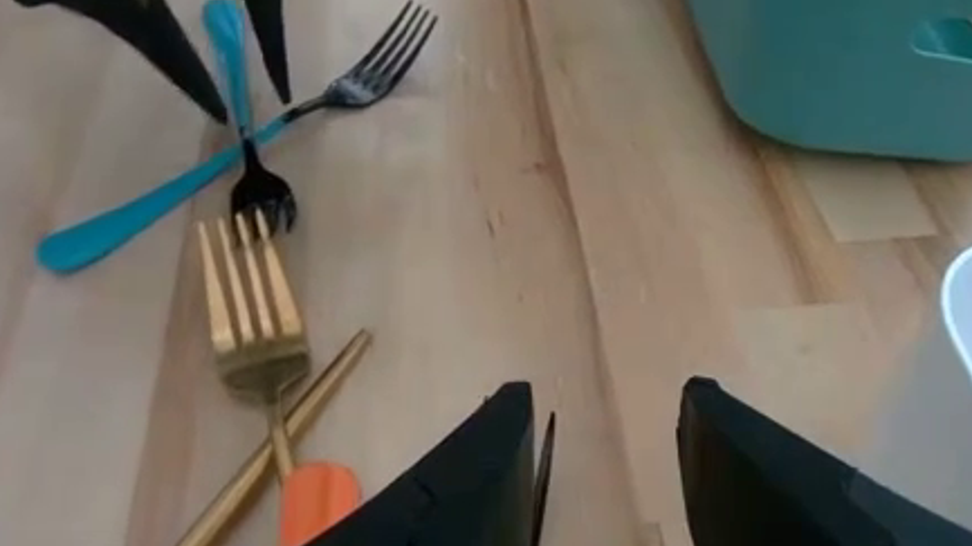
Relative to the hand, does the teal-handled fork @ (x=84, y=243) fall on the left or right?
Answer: left
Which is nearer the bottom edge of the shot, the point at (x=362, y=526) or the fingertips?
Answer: the point at (x=362, y=526)
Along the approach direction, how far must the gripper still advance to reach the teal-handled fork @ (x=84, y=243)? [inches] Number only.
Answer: 5.5
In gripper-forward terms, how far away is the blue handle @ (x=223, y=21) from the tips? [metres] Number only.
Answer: 0.248
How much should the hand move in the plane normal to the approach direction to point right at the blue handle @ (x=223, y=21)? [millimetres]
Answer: 154 left, 50 up
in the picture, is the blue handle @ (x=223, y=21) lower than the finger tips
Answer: no
